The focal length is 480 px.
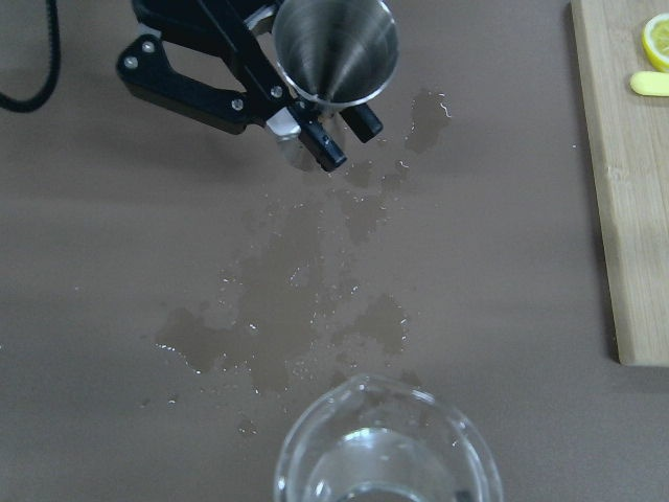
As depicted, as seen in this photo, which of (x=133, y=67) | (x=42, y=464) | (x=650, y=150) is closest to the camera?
(x=133, y=67)

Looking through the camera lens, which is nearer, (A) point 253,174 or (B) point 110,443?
(B) point 110,443

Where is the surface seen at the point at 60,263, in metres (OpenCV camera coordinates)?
(-0.205, 0.010, 0.360)

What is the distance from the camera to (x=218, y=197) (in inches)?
14.91

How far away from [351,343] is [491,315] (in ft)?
0.346

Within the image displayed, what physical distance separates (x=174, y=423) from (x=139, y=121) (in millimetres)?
239

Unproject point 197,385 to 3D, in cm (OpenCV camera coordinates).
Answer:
(-9.6, 9.4, 33.6)

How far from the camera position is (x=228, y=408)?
332 mm

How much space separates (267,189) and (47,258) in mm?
171

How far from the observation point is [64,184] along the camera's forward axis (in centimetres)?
37.9

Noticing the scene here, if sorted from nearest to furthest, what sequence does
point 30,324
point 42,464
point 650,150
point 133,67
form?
point 133,67
point 42,464
point 30,324
point 650,150

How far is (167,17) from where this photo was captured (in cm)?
22.0

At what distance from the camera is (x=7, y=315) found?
34.7 cm

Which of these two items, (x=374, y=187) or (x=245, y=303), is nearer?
(x=245, y=303)

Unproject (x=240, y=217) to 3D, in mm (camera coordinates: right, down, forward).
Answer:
(-73, -25, 374)

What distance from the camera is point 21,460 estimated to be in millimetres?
318

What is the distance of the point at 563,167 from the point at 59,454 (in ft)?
1.404

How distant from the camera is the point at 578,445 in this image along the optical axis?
1.082 ft

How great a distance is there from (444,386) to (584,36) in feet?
1.053

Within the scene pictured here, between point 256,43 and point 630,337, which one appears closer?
point 256,43

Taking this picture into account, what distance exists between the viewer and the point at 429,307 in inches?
14.03

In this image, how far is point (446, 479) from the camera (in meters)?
0.318

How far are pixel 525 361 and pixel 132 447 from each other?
0.911ft
